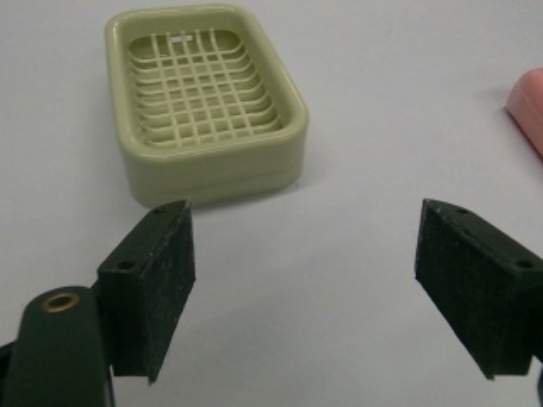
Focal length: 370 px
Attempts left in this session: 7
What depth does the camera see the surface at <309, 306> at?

About 14.6 cm.

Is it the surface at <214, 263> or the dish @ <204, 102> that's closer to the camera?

Pretty sure it's the surface at <214, 263>.

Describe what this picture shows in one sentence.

Two dark gripper fingers are spread open over a white surface, with a pale green dish holding a grid insert at the upper left and part of a pink object at the right edge.

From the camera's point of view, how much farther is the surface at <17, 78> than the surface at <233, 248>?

My estimate is 5.5 cm.

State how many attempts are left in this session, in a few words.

7 attempts

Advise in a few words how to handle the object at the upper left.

Grip the outer walls, keeping it level.

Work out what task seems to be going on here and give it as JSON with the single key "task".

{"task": "moving an open gripper near a green dish, possibly to pick it up or place something in it"}

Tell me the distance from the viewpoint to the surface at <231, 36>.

That's 22.4 cm.

